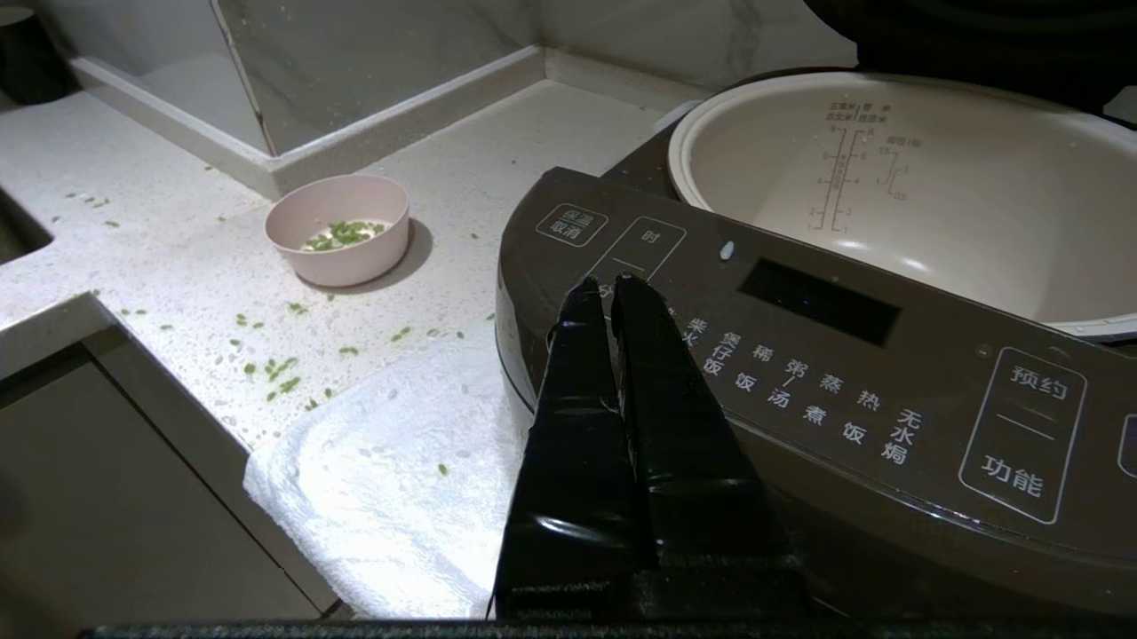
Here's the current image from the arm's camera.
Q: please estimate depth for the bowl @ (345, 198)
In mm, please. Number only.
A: 530
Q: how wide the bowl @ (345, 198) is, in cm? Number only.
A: 12.3
